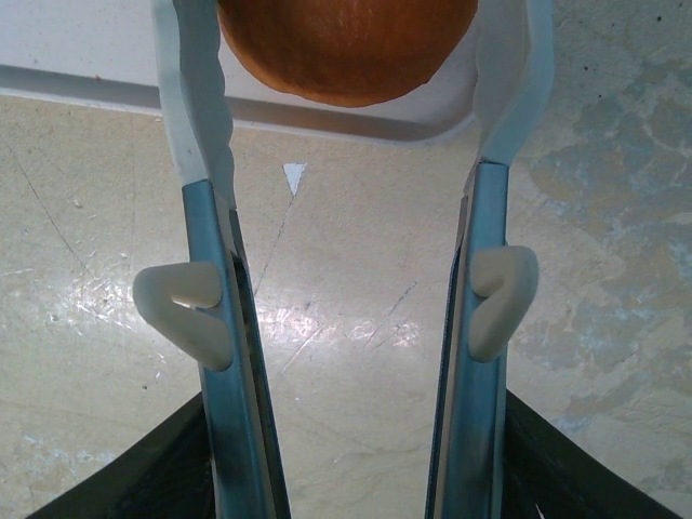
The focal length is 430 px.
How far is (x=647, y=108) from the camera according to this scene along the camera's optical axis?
0.578 feet

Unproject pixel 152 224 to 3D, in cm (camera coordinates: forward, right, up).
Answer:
(19.0, -8.7, 1.5)

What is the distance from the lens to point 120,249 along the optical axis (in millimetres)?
193

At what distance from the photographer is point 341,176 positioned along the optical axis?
18.4 cm

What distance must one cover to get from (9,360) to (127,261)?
0.283ft

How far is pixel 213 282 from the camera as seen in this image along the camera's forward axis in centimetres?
8.1

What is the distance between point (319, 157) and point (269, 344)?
9.4cm

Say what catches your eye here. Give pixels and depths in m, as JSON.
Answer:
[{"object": "round bun", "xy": [346, 44], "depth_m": 0.118}]

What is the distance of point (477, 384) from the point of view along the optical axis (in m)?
0.07

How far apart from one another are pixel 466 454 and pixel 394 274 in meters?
0.13

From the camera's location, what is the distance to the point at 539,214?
0.623 feet

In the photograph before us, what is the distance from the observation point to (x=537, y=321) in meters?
0.21

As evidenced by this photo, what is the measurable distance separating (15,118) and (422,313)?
7.74 inches

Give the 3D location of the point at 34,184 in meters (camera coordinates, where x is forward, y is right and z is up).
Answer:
(0.184, -0.137, 0.032)

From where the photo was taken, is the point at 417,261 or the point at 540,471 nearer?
the point at 540,471

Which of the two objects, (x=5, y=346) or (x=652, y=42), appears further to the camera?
(x=5, y=346)

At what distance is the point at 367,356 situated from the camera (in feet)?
0.69
